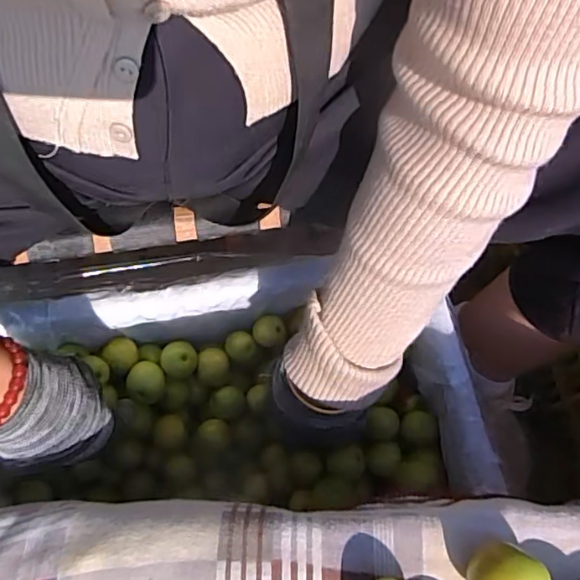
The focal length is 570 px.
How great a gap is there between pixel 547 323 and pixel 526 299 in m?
0.025

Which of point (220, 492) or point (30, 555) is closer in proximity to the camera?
point (30, 555)

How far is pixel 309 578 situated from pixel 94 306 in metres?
0.298

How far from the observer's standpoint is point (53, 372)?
335mm

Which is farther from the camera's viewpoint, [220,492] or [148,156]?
[220,492]

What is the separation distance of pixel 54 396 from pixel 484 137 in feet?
0.878

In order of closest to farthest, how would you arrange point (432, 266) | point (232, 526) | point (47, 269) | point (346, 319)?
1. point (232, 526)
2. point (432, 266)
3. point (346, 319)
4. point (47, 269)

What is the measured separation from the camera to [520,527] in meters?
0.278

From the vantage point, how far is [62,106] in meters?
0.283

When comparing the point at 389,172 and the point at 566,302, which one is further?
the point at 566,302

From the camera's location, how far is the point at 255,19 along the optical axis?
276mm

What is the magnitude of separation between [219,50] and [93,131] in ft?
0.247

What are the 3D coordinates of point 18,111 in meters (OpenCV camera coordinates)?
(-0.138, -0.090, 0.291)

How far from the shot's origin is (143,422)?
19.86 inches

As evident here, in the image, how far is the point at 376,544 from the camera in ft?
0.885

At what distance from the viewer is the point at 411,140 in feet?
0.928

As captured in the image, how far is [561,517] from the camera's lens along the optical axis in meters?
0.282

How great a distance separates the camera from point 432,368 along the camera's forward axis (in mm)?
482

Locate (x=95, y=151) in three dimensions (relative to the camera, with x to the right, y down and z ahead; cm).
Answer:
(-10.3, -7.2, 30.2)

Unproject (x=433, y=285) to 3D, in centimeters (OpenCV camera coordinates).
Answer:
(7.7, -0.2, 31.6)

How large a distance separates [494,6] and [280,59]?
0.113 meters

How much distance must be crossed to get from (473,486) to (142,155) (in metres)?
0.339

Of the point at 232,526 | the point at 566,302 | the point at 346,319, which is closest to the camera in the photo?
the point at 232,526
